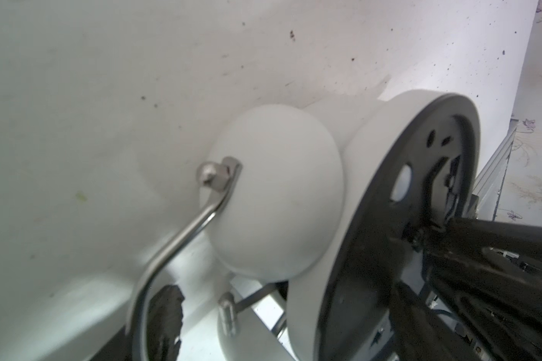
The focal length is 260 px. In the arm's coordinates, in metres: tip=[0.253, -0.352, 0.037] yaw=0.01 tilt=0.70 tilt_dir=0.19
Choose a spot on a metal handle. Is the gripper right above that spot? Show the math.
Metal handle: pixel (223, 181)
Spot straight below the gripper: (286, 295)
Error right in the image: about -0.017 m
Error up in the image: about 0.047 m
Image right, in the arm's axes = (cos(yaw), sin(yaw)) = (cos(0.01), sin(0.01)) = (1.000, 0.010)
Image up, in the arm's axes = (-sin(yaw), cos(yaw)) = (-0.010, 1.000)
Move = error right * image right + error up * image up = -0.017 * (1.000, 0.010) + 0.047 * (-0.010, 1.000) = (-0.017, 0.047) m
Goal = tip + move = (0.253, -0.352) + (-0.017, 0.047) = (0.236, -0.305) m
Length of the move = sqrt((-0.017)^2 + 0.047^2) = 0.050 m
Lined up (within 0.02 m)? 0.050 >= 0.02, so no
